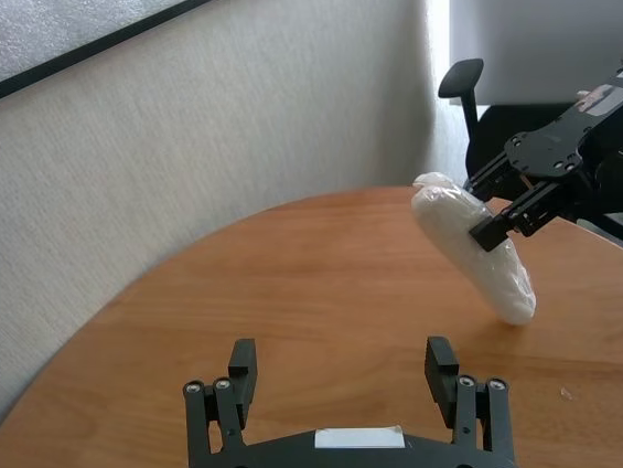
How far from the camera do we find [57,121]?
0.429 metres

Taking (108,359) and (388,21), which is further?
(388,21)

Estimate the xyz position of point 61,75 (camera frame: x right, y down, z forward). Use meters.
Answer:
(-0.248, -0.157, 0.425)

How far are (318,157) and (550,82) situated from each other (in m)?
0.680

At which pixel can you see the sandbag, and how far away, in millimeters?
[474, 246], 300 millimeters

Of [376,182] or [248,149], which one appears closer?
[248,149]

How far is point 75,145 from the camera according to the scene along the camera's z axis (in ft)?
1.465

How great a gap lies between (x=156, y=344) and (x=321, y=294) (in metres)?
0.171

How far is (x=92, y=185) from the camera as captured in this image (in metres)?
0.469

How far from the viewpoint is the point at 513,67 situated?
3.672ft

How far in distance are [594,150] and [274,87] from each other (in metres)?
0.516

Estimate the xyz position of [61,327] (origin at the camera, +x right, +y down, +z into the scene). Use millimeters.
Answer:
(-268, 100, 461)

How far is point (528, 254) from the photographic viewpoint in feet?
1.279

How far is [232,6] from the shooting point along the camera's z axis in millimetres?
593

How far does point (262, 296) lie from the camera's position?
0.442 metres

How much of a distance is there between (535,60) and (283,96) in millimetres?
738

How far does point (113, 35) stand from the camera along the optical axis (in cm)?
43.9

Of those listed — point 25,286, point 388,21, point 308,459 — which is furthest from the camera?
point 388,21
